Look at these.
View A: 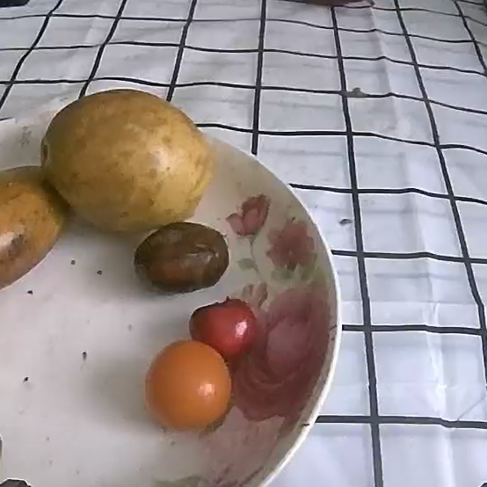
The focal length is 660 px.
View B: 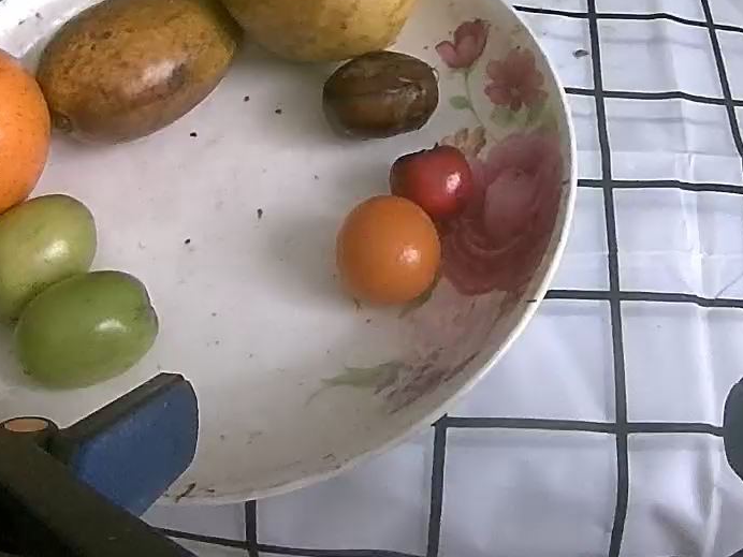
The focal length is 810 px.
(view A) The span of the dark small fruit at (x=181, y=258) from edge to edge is 3 cm.
